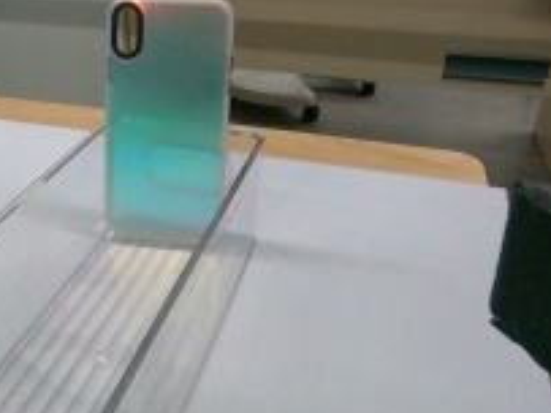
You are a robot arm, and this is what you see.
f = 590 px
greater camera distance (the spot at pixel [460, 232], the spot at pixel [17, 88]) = the spot at pixel [17, 88]
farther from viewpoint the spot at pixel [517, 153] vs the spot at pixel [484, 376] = the spot at pixel [517, 153]
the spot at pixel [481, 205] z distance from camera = 43.2 cm
